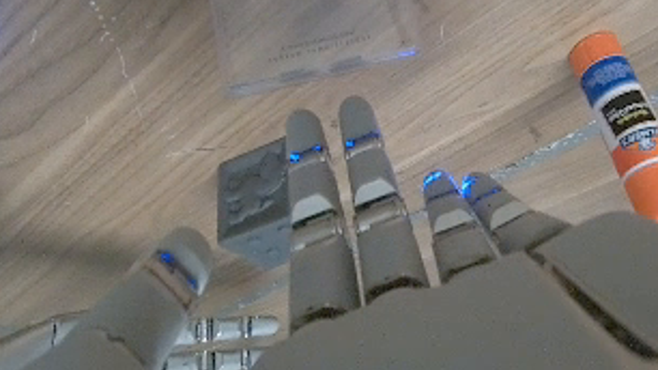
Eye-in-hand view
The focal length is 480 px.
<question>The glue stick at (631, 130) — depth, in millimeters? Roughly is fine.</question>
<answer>Around 226 millimeters.</answer>
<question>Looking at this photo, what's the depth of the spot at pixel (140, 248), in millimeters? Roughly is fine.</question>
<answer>Around 419 millimeters.</answer>
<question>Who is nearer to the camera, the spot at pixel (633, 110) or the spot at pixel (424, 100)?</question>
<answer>The spot at pixel (633, 110).</answer>
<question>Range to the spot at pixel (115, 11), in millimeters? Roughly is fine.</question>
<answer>Around 222 millimeters.</answer>
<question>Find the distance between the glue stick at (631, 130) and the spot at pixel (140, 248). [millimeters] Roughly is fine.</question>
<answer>Around 368 millimeters.</answer>
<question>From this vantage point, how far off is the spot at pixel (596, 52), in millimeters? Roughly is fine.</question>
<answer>Around 249 millimeters.</answer>
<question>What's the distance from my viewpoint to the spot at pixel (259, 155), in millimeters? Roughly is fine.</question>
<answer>Around 316 millimeters.</answer>
